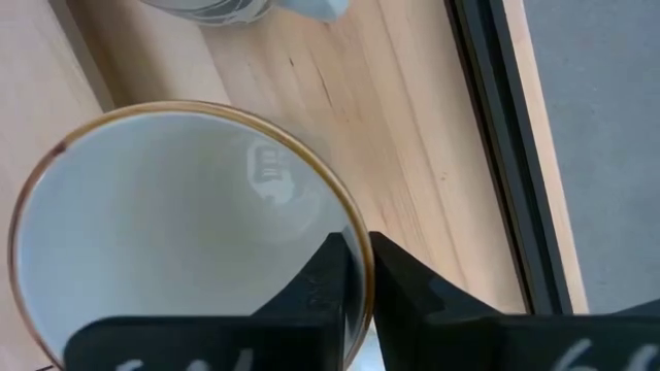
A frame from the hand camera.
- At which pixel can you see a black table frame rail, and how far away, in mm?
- column 506, row 155, 209 millimeters
